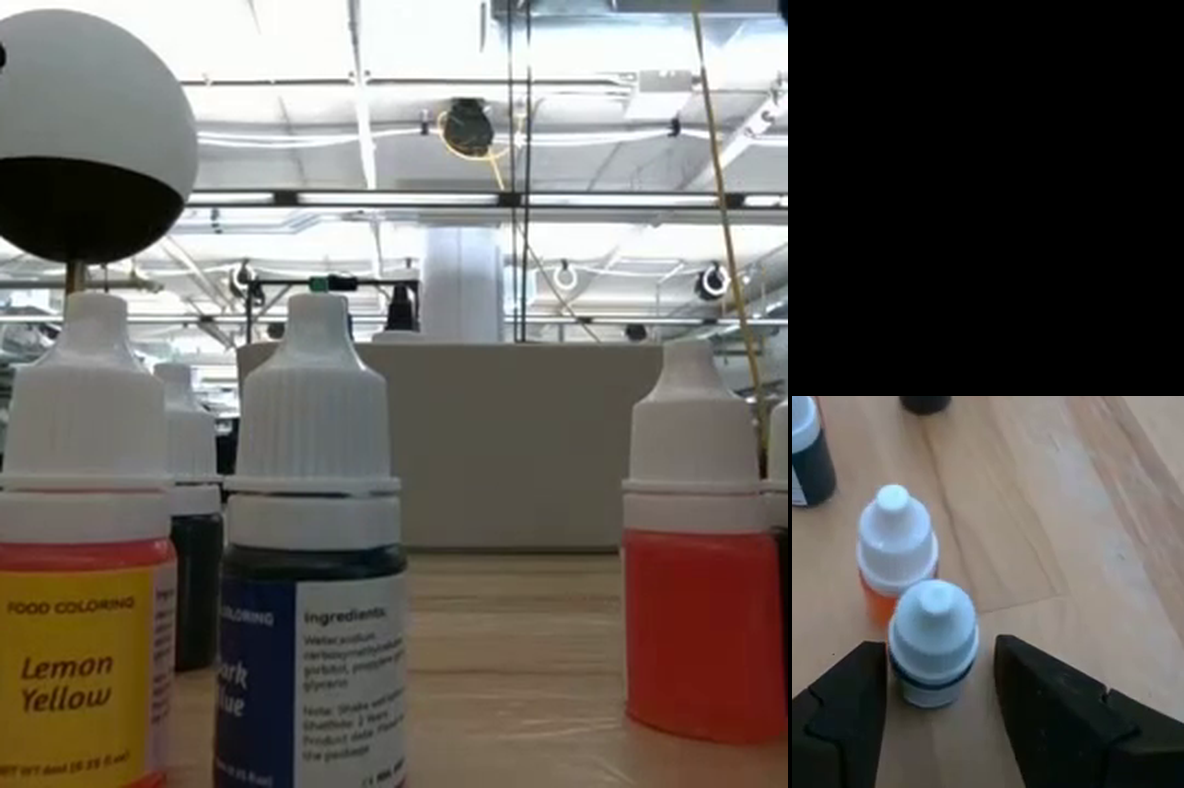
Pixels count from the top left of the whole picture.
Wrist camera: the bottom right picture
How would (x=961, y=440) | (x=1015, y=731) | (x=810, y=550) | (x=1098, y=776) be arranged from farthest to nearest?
(x=961, y=440) → (x=810, y=550) → (x=1015, y=731) → (x=1098, y=776)

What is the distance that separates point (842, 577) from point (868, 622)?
0.052ft

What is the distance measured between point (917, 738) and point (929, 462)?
8.5cm

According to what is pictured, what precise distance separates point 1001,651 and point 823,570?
5.6 centimetres

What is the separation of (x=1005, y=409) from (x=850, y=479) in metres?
0.060

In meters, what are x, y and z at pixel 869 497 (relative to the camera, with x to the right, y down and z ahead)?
(-0.037, -0.030, 0.131)

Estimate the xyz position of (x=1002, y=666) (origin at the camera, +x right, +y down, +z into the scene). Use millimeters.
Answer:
(3, 17, 104)

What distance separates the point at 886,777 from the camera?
100mm

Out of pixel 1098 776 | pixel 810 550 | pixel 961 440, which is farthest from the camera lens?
pixel 961 440

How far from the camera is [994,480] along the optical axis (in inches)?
5.52

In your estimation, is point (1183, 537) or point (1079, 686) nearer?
point (1079, 686)

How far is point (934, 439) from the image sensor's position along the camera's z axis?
14.4cm

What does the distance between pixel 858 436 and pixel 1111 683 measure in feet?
0.357

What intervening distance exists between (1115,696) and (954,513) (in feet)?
0.246

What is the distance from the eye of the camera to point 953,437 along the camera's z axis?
146 mm

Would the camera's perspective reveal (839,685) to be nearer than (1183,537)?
Yes

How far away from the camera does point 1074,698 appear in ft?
0.251

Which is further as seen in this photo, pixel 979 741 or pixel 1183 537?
pixel 1183 537

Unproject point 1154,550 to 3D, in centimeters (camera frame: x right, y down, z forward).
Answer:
(4.7, -1.2, 13.7)

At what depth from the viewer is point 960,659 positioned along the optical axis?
0.281 ft

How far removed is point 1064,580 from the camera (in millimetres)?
129

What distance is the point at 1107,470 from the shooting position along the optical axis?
147mm

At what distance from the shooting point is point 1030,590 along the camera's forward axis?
12.6 cm
